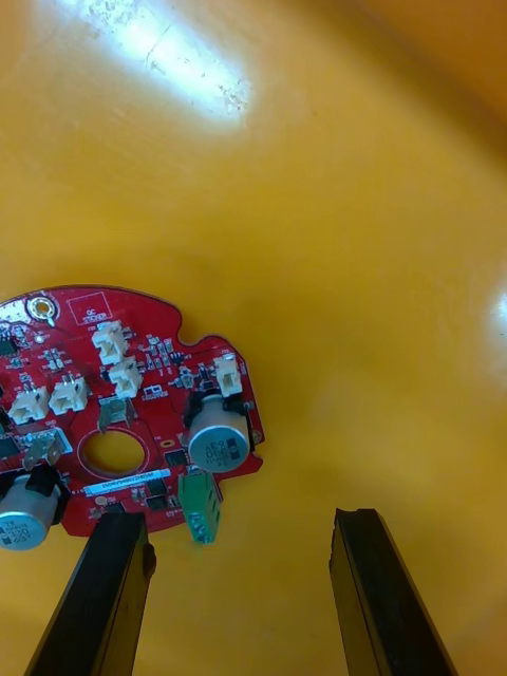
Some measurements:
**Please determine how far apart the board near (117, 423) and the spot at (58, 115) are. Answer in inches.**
Approximately 3.3 in.

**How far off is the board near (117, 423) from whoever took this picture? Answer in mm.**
I'd say 121 mm.

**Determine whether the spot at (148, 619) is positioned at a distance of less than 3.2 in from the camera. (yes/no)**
No.

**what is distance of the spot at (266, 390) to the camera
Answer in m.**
About 0.130 m from the camera.

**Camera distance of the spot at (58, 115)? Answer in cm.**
It's about 10.4 cm away.

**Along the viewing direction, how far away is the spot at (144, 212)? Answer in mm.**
About 112 mm.

